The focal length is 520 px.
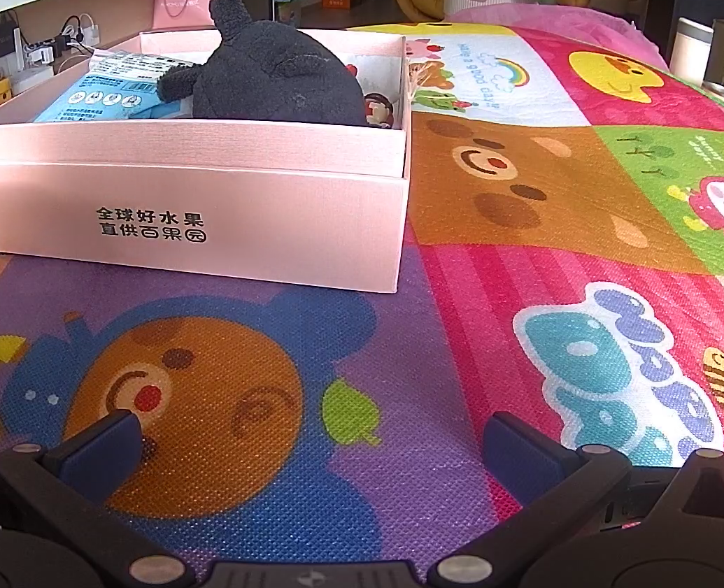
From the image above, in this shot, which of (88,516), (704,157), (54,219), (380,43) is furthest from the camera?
(704,157)

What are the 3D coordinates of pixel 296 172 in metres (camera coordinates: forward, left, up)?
(0.179, 0.022, 0.043)

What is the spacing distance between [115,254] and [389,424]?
0.451 feet

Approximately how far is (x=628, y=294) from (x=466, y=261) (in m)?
0.087

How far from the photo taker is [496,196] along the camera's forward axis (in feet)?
0.937

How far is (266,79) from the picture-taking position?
0.612 feet

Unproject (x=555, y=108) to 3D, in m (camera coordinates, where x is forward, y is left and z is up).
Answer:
(0.427, -0.177, 0.166)

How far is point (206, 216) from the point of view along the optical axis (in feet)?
0.631

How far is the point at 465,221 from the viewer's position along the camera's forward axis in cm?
26.0

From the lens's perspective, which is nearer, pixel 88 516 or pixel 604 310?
pixel 88 516

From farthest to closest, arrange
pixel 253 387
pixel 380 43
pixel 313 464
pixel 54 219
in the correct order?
1. pixel 380 43
2. pixel 54 219
3. pixel 253 387
4. pixel 313 464

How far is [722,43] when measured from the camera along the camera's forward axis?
1.472 meters

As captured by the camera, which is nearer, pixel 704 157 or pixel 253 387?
pixel 253 387

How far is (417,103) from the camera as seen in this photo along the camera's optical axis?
16.39 inches

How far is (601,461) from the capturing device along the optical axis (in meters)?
0.078

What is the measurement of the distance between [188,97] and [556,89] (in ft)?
1.197

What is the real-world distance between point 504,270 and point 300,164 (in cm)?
10.5

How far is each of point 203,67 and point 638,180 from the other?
0.320 m

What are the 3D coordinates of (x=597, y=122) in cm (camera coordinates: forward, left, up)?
(41.1, -21.1, 15.0)

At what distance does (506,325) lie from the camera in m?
0.199

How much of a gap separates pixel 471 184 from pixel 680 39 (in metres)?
0.700

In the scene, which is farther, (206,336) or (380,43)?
(380,43)

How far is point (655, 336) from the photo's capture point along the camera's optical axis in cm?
21.2
